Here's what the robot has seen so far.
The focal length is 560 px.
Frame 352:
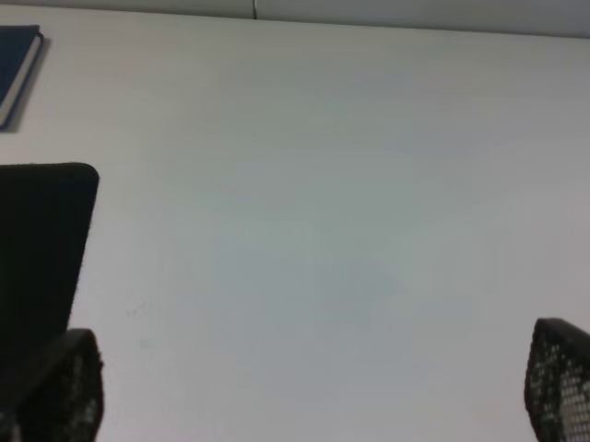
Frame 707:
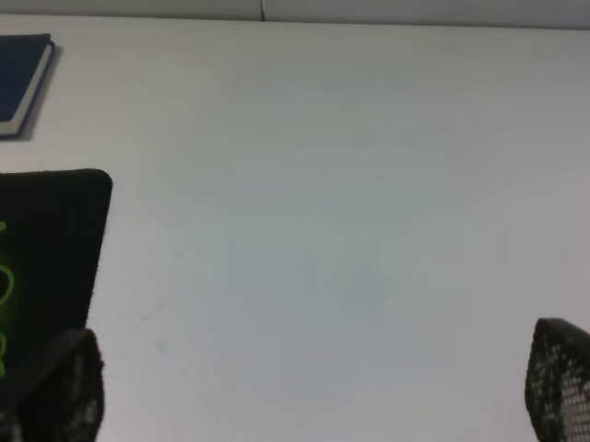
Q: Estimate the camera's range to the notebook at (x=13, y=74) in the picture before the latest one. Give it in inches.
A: It's about 22.1 inches away.
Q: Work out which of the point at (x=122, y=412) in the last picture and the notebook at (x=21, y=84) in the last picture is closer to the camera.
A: It's the point at (x=122, y=412) in the last picture.
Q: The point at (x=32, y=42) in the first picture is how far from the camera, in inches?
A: About 23.4 inches.
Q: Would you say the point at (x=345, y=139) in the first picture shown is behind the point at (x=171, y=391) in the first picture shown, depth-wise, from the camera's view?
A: yes
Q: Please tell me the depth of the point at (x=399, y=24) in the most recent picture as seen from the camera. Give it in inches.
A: Close to 26.3 inches.
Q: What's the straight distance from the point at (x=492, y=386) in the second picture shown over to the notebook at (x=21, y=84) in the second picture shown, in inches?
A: Close to 20.2 inches.
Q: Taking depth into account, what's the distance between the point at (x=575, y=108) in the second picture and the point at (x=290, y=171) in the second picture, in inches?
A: About 11.8 inches, straight-line.
